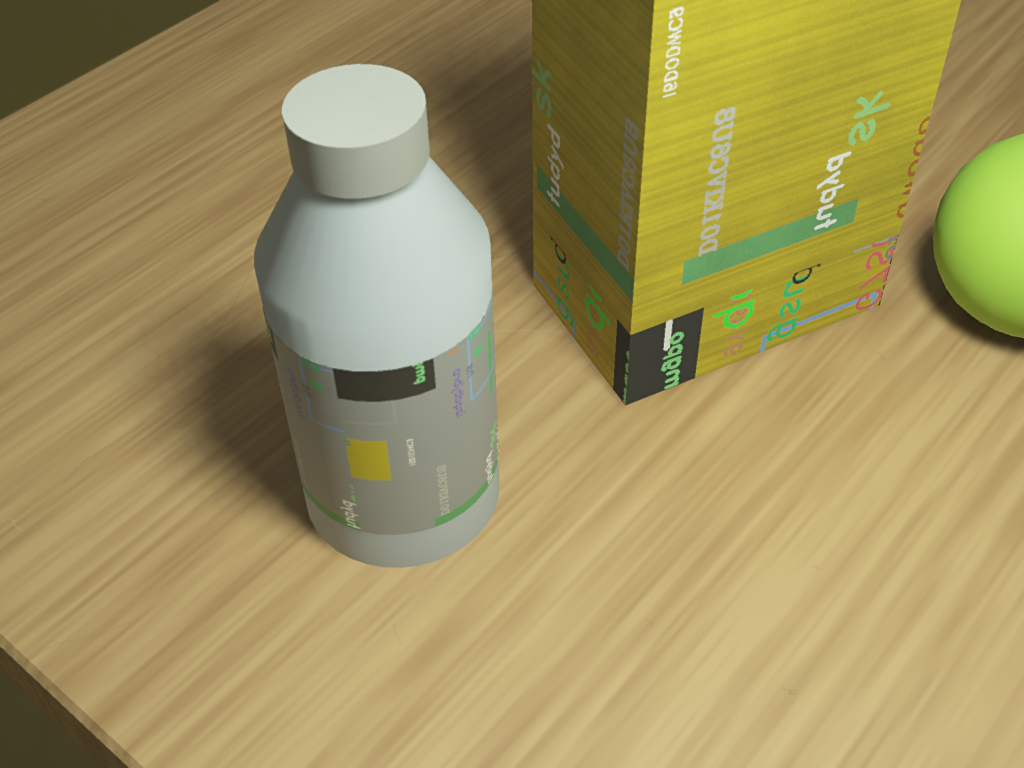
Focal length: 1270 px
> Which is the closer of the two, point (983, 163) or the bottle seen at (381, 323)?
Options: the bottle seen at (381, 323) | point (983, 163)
the bottle seen at (381, 323)
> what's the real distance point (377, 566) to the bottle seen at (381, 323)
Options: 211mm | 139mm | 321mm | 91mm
91mm
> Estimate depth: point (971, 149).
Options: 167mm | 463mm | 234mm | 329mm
463mm
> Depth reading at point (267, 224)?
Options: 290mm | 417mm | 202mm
290mm
